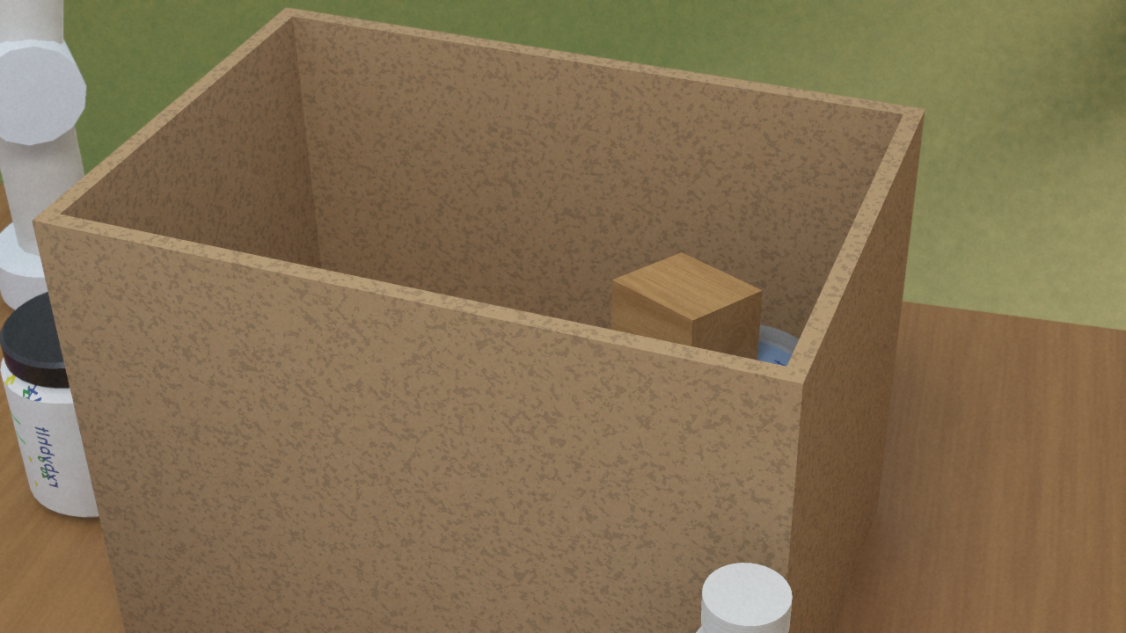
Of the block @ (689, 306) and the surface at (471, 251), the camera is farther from the surface at (471, 251).
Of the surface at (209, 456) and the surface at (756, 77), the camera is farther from the surface at (756, 77).
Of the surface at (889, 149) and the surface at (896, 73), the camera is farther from the surface at (896, 73).
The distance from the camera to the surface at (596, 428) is 0.60 metres.
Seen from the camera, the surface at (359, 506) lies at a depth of 0.67 metres.
